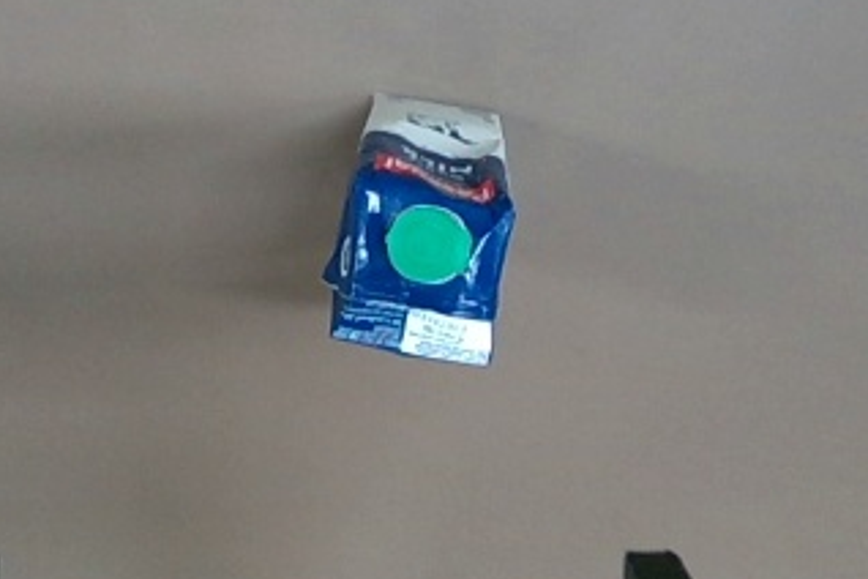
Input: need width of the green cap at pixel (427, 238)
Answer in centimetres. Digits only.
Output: 3.5
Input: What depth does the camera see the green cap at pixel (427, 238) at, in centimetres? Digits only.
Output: 43.7
